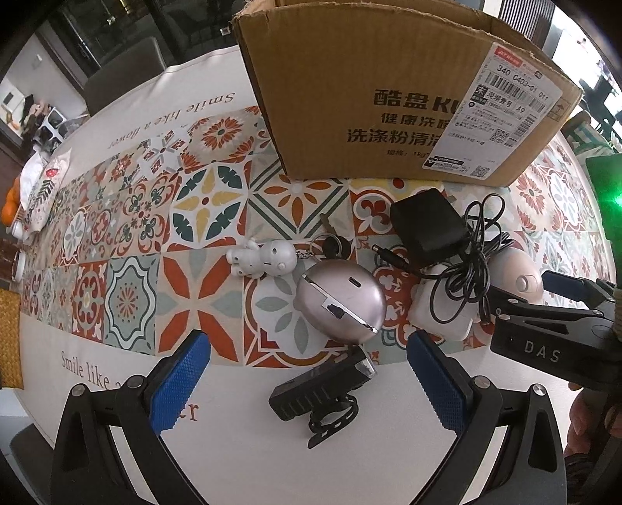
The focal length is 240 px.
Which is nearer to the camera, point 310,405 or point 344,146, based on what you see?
point 310,405

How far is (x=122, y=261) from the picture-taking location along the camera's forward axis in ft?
0.680

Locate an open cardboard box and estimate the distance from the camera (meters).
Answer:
(350, 97), 0.112 meters

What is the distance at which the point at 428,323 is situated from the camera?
13.6 cm

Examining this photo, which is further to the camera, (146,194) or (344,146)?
(146,194)

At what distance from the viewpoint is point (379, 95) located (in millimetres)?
108

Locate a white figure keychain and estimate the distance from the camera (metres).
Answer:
(264, 258), 0.163 metres

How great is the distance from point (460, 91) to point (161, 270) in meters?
0.274

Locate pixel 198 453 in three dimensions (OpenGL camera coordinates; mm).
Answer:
(-99, -170, -146)

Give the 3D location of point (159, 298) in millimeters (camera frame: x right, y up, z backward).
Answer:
(-139, -32, -190)

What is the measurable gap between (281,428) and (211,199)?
210 millimetres

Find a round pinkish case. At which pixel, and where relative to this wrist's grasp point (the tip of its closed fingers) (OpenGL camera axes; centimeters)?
[342,299], offset (2.1, 1.3, -1.3)

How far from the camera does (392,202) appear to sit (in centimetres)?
19.1

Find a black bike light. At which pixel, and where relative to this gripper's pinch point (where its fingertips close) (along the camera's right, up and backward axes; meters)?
[311, 392], offset (0.002, -0.044, -0.001)

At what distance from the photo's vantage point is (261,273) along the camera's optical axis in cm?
17.7

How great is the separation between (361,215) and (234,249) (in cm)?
10.4

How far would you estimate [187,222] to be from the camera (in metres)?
0.208

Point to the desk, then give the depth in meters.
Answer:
(128, 288), 0.197 meters

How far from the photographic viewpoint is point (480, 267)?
12.4cm

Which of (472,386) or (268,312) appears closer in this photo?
(472,386)

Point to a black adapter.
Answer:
(426,229)

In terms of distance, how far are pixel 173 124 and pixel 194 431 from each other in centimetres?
37.8

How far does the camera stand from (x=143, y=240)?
0.211 metres
